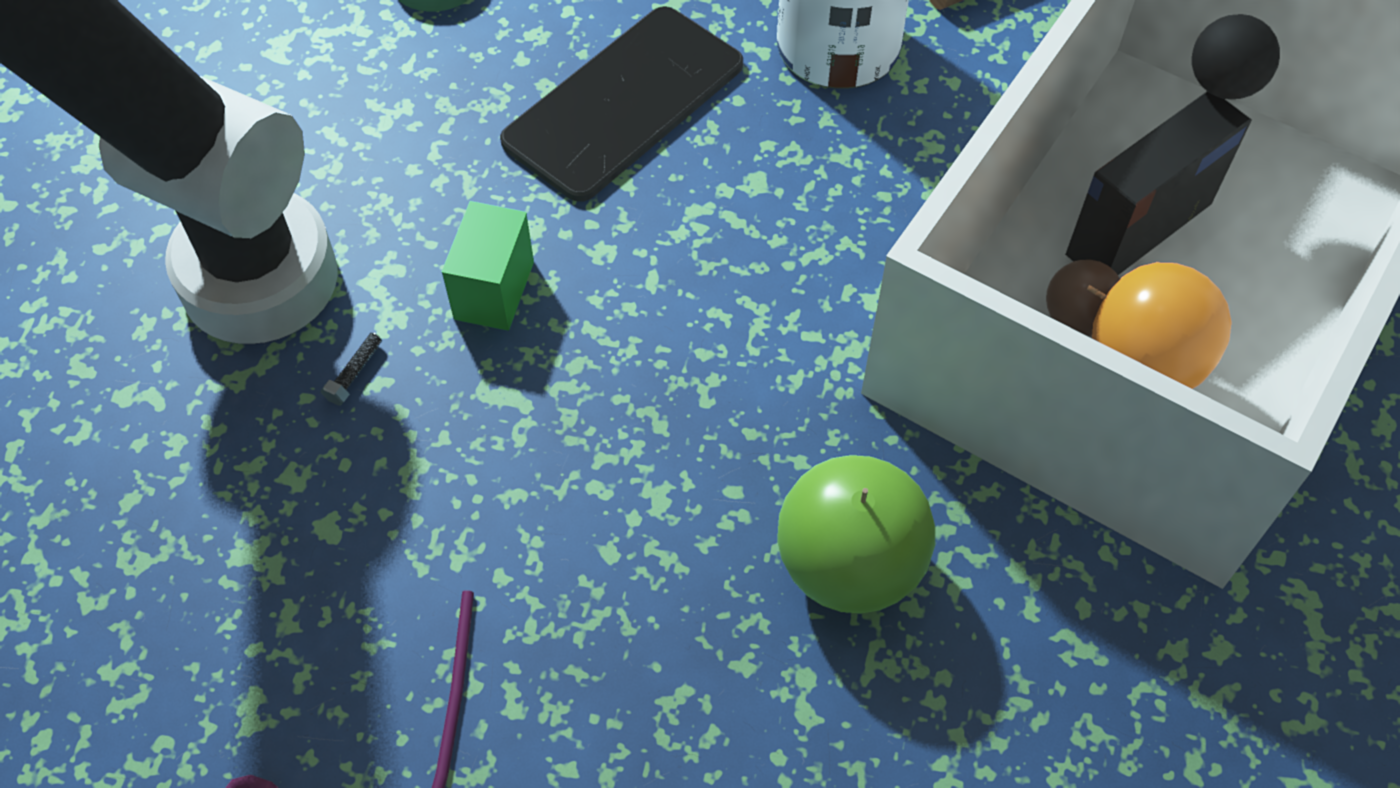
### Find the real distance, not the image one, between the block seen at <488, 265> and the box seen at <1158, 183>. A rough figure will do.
34 cm

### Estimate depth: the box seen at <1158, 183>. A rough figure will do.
75 cm

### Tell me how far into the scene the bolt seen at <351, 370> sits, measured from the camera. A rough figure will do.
77 cm

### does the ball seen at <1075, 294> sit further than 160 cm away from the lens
no

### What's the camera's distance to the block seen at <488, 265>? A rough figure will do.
76 cm

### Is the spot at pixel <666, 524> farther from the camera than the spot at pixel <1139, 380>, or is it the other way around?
the spot at pixel <666, 524>

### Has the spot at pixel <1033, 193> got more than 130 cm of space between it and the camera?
no

